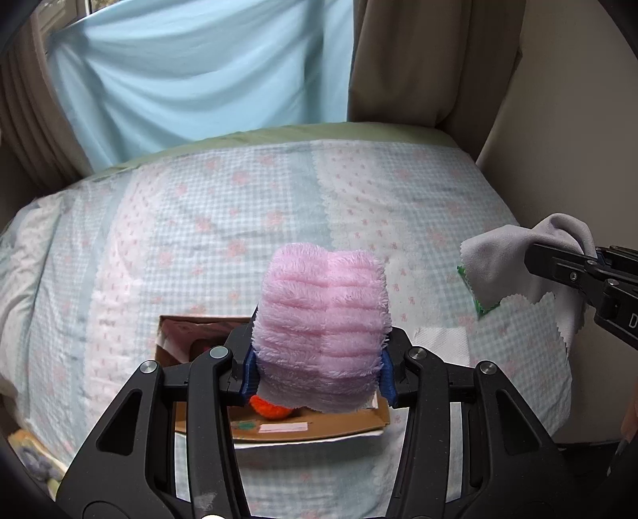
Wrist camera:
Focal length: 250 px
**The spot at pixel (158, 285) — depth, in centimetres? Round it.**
44 centimetres

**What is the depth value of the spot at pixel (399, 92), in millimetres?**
672 millimetres

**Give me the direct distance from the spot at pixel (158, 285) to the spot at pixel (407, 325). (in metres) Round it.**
0.51 metres

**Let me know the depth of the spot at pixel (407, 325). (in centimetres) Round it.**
41 centimetres

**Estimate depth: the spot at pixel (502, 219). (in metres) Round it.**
0.55 metres

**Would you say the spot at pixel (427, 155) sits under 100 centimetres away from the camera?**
Yes

